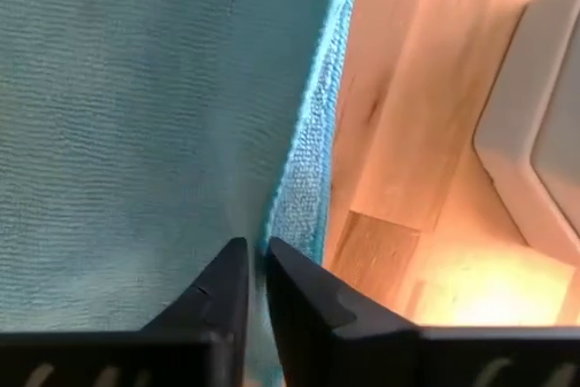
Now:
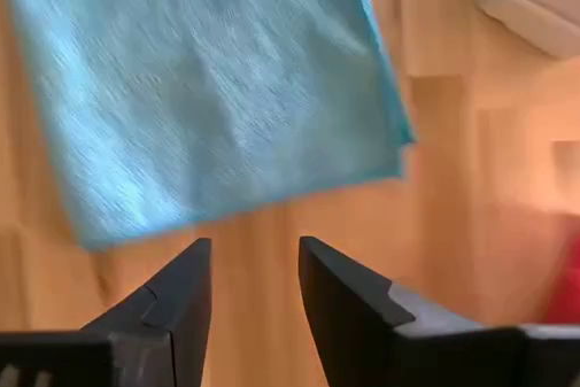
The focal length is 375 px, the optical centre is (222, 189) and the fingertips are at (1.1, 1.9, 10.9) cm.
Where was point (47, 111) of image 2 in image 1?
out of view
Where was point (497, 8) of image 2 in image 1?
[496, 165]
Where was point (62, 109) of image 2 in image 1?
out of view
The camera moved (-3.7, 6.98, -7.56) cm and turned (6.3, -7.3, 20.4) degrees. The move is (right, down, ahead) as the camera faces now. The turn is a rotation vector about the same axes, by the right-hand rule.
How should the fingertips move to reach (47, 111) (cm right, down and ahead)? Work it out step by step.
Match in image 1: out of view, so can't triangulate
Depth ≈ 19.0 cm
Right of the camera = (x − centre x) × depth ÷ focal length = (47 − 222) × 19.0 ÷ 375 = -8.9 cm
Down from the camera = (y − centre y) × depth ÷ focal length = (111 − 189) × 19.0 ÷ 375 = -4.0 cm
From the fingertips = (right, down, depth) − fingertips = (-8.9, -4.0, 19.0) − (1.1, 1.9, 10.9) = (-10.0, -5.9, 8.1) cm
Would closing now pinch that exact spot? no
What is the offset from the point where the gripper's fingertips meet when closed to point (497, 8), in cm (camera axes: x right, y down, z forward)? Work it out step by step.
Match in image 1: (496, 165)
Lens distortion: small
Without the rotation = (496, 165) rotated by (-6.3, 7.3, -20.4) degrees = (549, 94)
Parallax in y = 94 − 8 = 86 px
Pixels from centre = 94 − 189 = -95 px
Depth = (focal length × move down − pixels from centre × move ahead) ÷ parallax = (375 × 6.98 − (-95) × (-7.56)) ÷ 86 = (2617.5 − 718.2) ÷ 86 = 1899.3 ÷ 86 = 22.1 cm
Right of the camera ≈ 16.5 cm
Down from the camera ≈ -10.8 cm
From the fingertips = (right, down, depth) − fingertips = (16.5, -10.8, 22.1) − (1.1, 1.9, 10.9) = (15.4, -12.7, 11.2) cm
Would closing now pinch that exact spot? no
